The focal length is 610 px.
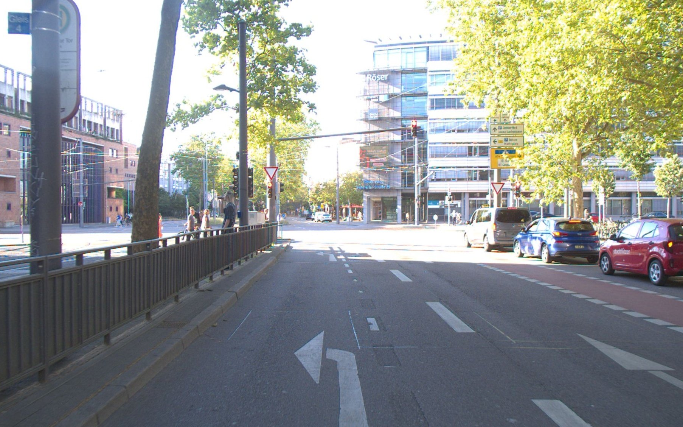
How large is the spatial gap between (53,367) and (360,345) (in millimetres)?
3363

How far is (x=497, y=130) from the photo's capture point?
121 ft

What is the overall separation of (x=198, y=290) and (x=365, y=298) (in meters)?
2.97

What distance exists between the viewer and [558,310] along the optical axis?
10.1m

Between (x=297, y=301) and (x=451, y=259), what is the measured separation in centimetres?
1083

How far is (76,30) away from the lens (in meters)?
6.96

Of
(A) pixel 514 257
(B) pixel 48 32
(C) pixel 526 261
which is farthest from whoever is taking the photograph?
(A) pixel 514 257

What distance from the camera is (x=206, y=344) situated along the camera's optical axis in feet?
23.4

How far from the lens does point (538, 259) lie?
21.0m

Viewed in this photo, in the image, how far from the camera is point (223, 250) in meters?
13.4

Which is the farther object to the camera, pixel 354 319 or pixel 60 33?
pixel 354 319

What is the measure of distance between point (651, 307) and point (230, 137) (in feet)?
58.2

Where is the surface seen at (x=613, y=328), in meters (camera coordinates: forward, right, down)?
(8.39, 3.78, 1.52)

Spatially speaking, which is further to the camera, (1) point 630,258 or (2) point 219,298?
(1) point 630,258

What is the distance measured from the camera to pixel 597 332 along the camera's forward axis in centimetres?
808

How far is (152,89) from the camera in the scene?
10.7m

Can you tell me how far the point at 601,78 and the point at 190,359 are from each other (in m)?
25.2

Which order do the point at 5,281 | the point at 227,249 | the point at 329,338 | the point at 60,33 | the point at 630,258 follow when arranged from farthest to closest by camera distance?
the point at 630,258 > the point at 227,249 > the point at 329,338 > the point at 60,33 > the point at 5,281

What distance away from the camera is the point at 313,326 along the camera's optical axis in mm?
8415

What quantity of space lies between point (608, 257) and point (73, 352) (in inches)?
568

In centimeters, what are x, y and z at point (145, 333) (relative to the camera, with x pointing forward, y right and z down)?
(706, -225, 132)

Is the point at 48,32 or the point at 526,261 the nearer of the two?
the point at 48,32

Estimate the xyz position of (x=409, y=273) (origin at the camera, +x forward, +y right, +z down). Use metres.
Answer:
(15.76, 1.76, 1.48)
